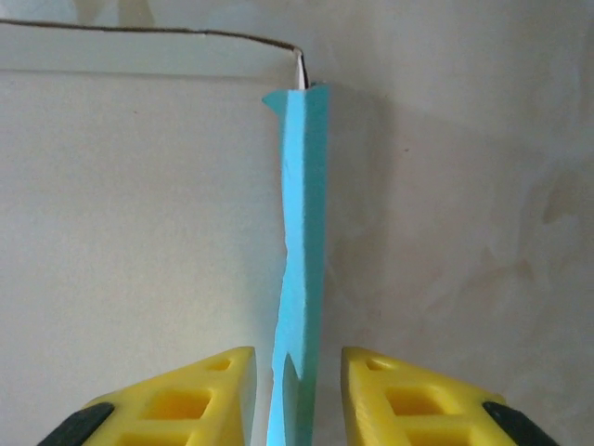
Taking depth into account, pixel (592,206) and the beige marbled tabletop at (483,204) are 1.2in apart.
A string stretched from the white paper box at (130,204) to pixel (40,402) would measure 3.0in.
Looking through the camera, pixel (201,388) is about 2.8in away.
The scene depth at pixel (346,49) is 3.3in.
